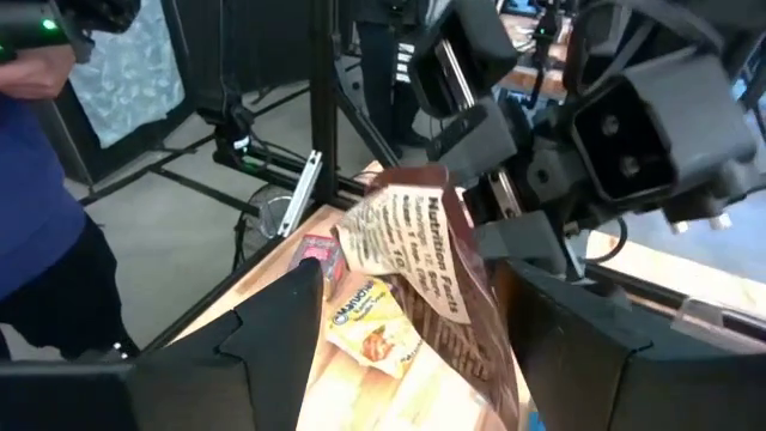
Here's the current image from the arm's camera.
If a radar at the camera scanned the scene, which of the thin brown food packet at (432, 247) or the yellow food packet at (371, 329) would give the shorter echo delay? the thin brown food packet
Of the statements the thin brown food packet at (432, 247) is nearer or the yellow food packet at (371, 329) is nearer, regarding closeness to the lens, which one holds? the thin brown food packet is nearer
